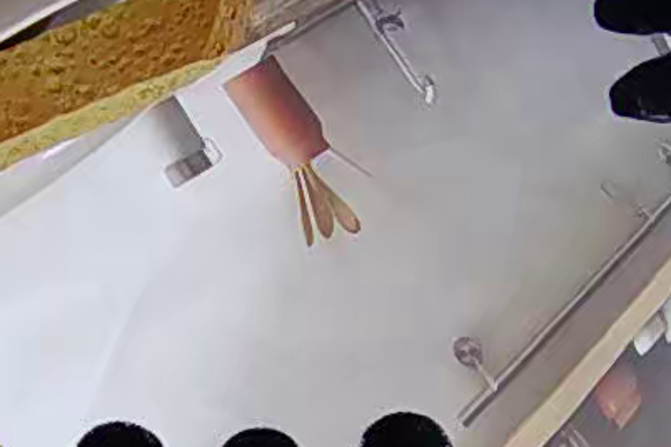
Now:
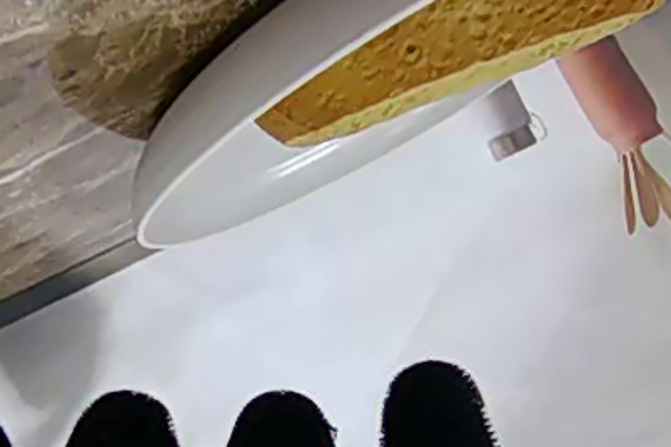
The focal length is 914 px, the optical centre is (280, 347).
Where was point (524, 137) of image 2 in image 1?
[200, 162]
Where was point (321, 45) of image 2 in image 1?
out of view
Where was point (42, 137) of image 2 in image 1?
out of view
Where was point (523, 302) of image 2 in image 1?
[215, 323]
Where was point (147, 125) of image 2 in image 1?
out of view
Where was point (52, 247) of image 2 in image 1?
out of view
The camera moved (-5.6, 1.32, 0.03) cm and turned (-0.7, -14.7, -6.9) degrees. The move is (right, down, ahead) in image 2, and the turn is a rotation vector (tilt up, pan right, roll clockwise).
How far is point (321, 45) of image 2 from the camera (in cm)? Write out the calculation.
Same point in image 1: out of view, so can't triangulate
Depth ~ 27.6 cm
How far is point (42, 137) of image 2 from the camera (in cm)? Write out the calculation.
Same point in image 1: out of view, so can't triangulate
Depth ~ 32.5 cm
